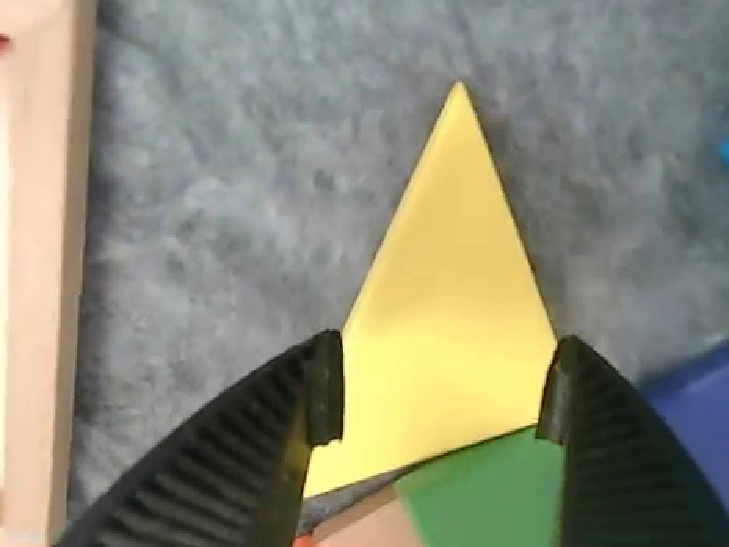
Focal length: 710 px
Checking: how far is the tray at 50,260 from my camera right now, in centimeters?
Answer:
12.9 cm
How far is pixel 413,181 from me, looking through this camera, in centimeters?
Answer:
12.8 cm
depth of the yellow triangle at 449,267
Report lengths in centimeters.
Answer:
13.3 cm
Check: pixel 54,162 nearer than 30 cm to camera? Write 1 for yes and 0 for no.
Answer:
1
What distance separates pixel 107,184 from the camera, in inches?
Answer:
5.2 in
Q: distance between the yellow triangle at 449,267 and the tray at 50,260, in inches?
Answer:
2.8 in
